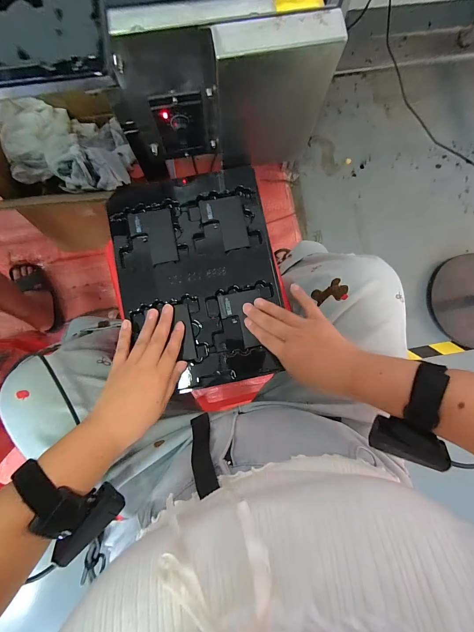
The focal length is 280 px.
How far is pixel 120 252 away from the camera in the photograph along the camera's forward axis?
0.391 metres

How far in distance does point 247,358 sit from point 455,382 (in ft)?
0.778

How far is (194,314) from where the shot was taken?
384 mm

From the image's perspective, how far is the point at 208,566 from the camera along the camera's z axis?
0.146 metres

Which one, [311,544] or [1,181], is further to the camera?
[1,181]

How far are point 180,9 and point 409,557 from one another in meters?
0.433

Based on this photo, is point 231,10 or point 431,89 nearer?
point 231,10

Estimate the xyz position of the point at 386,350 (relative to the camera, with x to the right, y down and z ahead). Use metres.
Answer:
(0.218, 0.050, 0.408)

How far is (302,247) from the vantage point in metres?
0.650

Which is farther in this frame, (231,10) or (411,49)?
(411,49)

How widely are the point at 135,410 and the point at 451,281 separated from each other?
114.3 cm

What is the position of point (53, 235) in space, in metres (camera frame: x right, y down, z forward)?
(-0.593, -0.259, 0.904)

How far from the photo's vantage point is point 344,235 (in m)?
1.090

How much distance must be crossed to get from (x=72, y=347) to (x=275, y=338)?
317 millimetres

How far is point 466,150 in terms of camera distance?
1133 millimetres

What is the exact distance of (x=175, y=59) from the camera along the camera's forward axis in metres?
0.284

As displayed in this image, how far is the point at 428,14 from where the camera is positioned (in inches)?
43.15

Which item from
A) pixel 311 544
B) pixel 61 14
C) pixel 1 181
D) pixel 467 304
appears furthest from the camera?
pixel 467 304

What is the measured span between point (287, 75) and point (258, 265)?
1.129 feet

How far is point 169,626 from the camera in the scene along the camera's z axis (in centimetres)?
13.0

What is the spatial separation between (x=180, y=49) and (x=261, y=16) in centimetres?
8.2

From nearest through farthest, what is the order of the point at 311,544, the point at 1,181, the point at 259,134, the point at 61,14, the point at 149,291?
1. the point at 311,544
2. the point at 61,14
3. the point at 149,291
4. the point at 259,134
5. the point at 1,181

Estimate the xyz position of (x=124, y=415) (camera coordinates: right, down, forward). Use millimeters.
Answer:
(-121, 107, 302)
